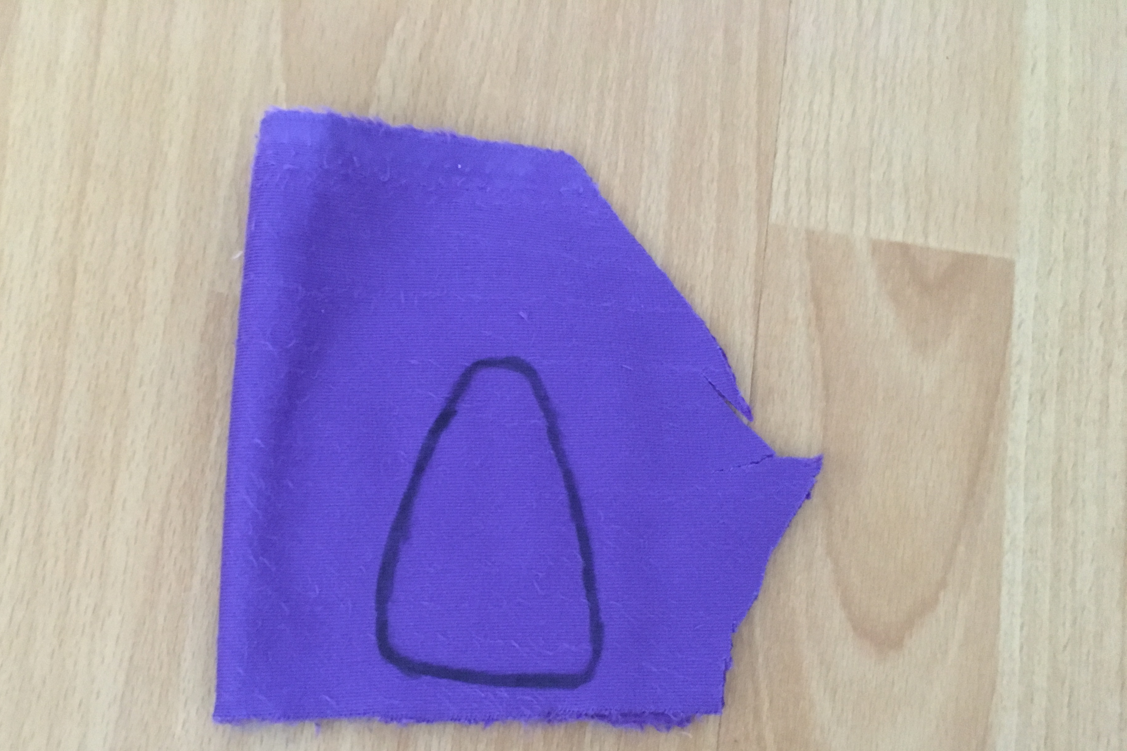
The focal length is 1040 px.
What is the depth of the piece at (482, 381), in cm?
24.3
